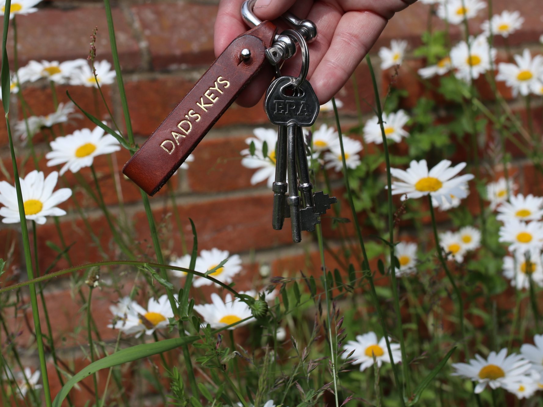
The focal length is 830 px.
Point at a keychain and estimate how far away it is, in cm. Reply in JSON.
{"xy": [279, 109], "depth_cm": 37.1}
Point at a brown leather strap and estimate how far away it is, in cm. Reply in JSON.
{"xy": [199, 109], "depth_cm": 36.8}
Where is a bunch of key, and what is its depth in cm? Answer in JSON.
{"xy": [294, 156], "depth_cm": 36.1}
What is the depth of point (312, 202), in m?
0.355
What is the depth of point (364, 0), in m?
0.457
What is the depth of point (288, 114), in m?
0.369
